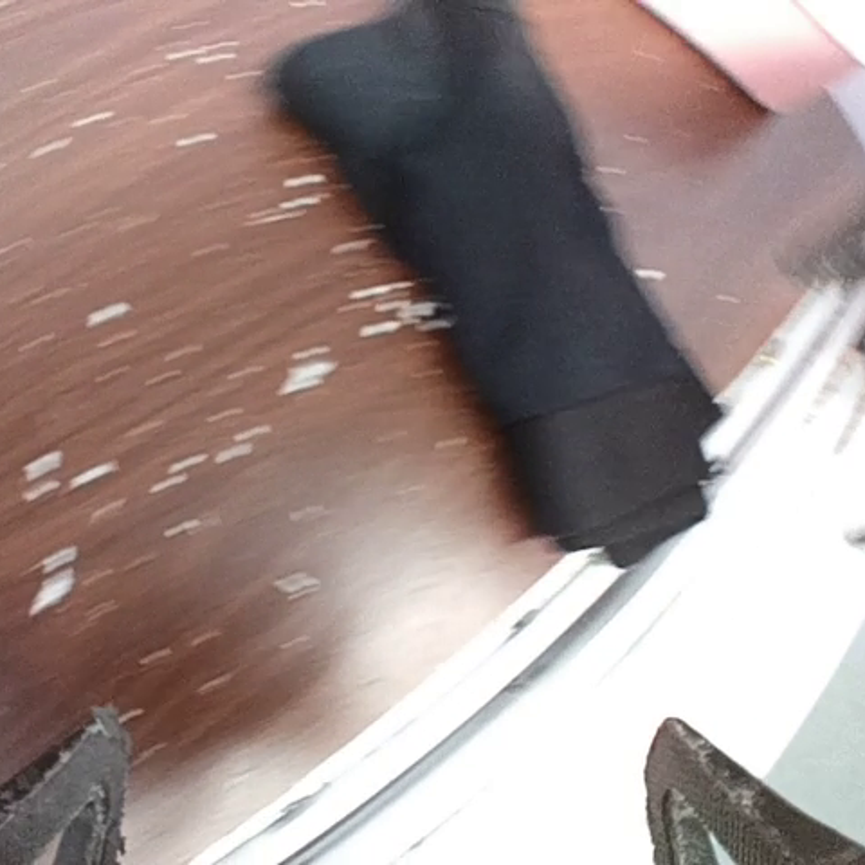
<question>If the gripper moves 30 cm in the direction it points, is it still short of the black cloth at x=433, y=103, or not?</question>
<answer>No</answer>
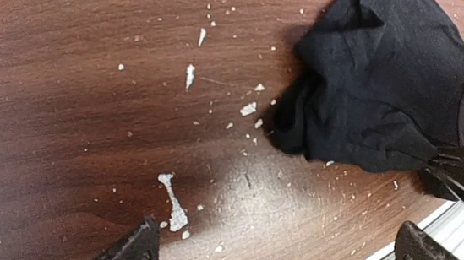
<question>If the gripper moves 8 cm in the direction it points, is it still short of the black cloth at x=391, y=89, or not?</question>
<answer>Yes</answer>
